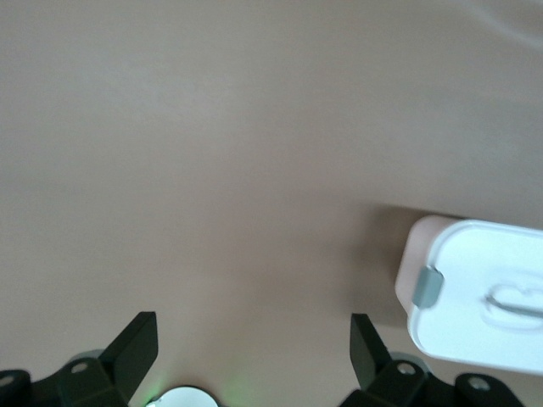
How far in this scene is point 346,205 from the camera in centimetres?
64.7

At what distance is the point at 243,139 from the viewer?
2.029 ft

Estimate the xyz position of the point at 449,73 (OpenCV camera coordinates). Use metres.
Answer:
(0.322, -0.246, 0.599)

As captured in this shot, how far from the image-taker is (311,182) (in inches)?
25.07

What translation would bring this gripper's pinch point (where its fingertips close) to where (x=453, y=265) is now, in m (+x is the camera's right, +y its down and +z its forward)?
(0.290, 0.029, 0.345)

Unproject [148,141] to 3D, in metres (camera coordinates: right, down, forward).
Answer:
(-0.237, -0.124, 0.616)

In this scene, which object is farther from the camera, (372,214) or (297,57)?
(372,214)

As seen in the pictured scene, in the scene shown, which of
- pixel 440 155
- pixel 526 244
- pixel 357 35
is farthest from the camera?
pixel 440 155

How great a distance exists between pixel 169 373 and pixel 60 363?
235 mm

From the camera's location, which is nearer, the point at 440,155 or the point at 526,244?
the point at 526,244

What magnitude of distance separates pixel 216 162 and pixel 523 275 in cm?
55.3

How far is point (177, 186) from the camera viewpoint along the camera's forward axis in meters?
0.635

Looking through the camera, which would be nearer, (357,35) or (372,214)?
(357,35)

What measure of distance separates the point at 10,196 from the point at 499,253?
0.876 m

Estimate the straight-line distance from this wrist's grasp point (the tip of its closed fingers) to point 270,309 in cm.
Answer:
54.7

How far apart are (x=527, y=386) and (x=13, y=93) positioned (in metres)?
1.217

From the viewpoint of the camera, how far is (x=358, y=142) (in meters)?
0.622

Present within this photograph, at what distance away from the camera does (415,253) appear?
0.587 meters

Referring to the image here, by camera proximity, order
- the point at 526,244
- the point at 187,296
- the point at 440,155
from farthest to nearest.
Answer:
the point at 187,296 → the point at 440,155 → the point at 526,244

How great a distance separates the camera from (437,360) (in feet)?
2.353

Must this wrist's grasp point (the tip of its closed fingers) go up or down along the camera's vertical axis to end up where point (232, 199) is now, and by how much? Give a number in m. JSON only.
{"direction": "up", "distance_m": 0.077}

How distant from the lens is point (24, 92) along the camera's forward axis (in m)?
0.596

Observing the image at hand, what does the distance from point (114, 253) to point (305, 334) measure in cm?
43.0

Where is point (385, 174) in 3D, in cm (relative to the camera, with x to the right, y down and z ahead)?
(21.5, -6.4, 63.5)

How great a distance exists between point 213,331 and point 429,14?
2.424ft

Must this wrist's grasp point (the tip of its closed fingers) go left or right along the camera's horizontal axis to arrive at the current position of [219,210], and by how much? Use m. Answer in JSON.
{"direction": "left", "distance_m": 0.097}

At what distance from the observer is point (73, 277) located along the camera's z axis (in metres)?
0.669
